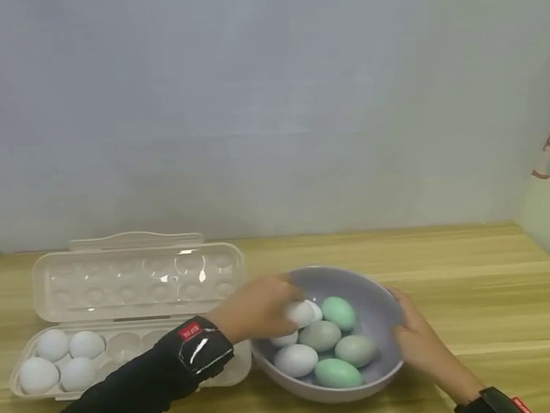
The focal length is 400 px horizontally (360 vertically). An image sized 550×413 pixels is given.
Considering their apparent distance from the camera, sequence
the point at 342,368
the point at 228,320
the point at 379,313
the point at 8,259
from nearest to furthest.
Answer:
the point at 228,320 → the point at 342,368 → the point at 379,313 → the point at 8,259

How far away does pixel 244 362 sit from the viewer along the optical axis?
1.728ft

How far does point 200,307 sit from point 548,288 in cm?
54.2

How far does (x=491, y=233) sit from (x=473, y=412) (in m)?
0.453

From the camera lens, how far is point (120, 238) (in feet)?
1.854

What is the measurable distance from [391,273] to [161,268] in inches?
13.99

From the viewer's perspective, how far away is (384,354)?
21.15 inches

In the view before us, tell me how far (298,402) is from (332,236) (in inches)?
13.06

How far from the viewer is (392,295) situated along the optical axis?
54.9cm

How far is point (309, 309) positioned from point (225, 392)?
0.528 ft

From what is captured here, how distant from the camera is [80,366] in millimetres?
493

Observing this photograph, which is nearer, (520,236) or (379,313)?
(379,313)

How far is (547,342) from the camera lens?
56.6 centimetres

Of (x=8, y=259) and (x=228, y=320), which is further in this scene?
(x=8, y=259)

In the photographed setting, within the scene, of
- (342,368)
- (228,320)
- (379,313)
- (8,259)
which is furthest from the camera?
(8,259)

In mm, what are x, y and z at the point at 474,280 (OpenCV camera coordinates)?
(312, 130, 650)

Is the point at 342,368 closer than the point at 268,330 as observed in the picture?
No

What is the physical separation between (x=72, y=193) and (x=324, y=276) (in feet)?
1.441

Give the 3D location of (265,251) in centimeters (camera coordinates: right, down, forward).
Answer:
(-1.7, 8.5, 68.5)

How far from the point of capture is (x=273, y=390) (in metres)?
0.508

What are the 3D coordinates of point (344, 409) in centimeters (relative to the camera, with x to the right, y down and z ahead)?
(8.5, 27.9, 49.7)

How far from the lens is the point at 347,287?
586 mm

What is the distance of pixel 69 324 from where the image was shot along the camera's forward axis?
54.3 cm
